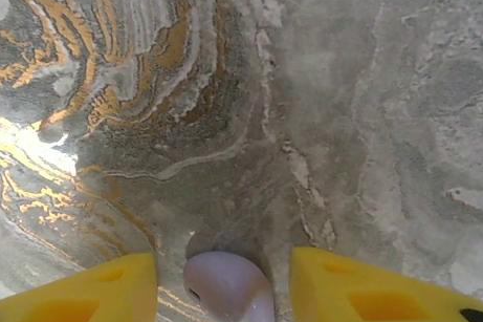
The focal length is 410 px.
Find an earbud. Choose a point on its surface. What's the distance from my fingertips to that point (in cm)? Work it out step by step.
Where the fingertips would meet: pixel (223, 268), depth: about 9.4 cm
Earbud: pixel (229, 286), depth: about 8.8 cm
Ahead = object depth - fingertip depth = 8.8 - 9.4 = -0.6 cm
Right of the fingertips: about 0.1 cm
Down from the fingertips: about 0.2 cm
Total distance = sqrt(ahead^2 + right^2 + down^2) = sqrt((-0.6)^2 + 0.1^2 + 0.2^2) = 0.6 cm
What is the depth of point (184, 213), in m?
0.090
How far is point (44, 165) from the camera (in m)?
0.087
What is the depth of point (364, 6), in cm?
7.6
